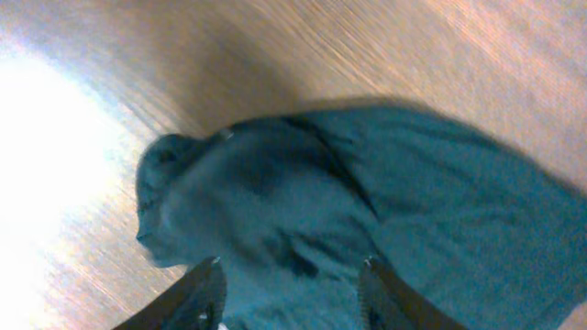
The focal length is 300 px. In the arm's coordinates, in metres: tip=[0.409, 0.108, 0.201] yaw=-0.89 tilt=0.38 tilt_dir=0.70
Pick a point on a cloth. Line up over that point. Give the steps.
Cloth: at (308, 192)
Where the gripper would land: (293, 189)
Error right in the image ~ 0.015 m
Error up in the image ~ -0.003 m
Image right, in the arm's axes = (cos(yaw), sin(yaw)) = (cos(-0.89), sin(-0.89)) = (0.629, -0.777)
Image up, in the arm's axes = (-sin(yaw), cos(yaw)) = (0.777, 0.629)
Move = error right * image right + error up * image up = 0.015 * (0.629, -0.777) + (-0.003) * (0.777, 0.629) = (0.007, -0.014) m
Goal = tip + move = (0.409, 0.108) + (0.007, -0.014) = (0.416, 0.094) m
Length of the move = sqrt(0.007**2 + (-0.014)**2) = 0.016 m
Lined up before the move (within 0.02 m)? 0.016 < 0.02, so yes
